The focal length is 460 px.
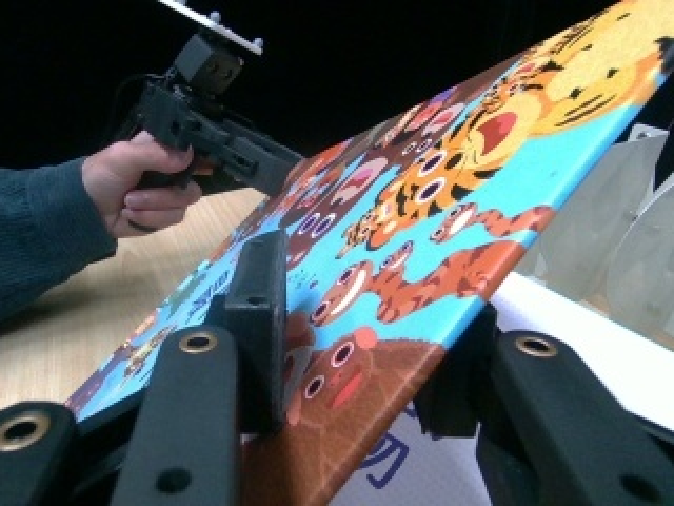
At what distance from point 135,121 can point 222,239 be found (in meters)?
0.201

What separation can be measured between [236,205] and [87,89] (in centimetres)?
34.7

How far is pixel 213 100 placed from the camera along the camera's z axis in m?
0.334

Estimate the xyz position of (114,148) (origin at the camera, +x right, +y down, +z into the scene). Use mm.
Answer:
(-156, -73, 308)

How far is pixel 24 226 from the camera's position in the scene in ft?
1.027

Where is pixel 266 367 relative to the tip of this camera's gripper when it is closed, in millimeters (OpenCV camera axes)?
(-10, 13, -38)

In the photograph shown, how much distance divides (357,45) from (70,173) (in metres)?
0.657

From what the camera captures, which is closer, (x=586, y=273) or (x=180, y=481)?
(x=180, y=481)

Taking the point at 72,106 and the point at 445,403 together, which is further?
the point at 72,106

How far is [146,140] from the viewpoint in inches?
11.84

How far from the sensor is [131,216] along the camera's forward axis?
0.331 metres

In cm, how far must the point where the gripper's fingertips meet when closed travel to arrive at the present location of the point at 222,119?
26.7

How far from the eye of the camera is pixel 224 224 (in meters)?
0.528

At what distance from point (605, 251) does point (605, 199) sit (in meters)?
0.053

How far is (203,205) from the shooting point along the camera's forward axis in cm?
56.9

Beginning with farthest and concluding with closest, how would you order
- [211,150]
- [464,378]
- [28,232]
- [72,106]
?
[72,106] → [28,232] → [211,150] → [464,378]

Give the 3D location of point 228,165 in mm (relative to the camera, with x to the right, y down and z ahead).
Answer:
(-67, -54, 277)

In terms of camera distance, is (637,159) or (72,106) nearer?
(637,159)

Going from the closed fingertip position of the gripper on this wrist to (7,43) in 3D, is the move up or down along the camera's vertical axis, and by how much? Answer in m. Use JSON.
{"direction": "up", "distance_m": 0.302}

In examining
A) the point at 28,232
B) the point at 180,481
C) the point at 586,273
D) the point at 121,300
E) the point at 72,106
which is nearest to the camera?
the point at 180,481

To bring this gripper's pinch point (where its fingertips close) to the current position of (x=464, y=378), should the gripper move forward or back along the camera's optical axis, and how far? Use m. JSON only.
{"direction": "back", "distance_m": 0.029}

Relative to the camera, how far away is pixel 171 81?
1.013ft

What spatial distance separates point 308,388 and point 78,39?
29.89 inches

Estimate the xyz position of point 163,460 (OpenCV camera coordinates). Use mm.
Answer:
(-19, 22, 47)

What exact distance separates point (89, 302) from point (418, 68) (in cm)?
77.2

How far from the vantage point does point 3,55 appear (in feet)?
1.977

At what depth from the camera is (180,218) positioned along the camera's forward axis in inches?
13.50
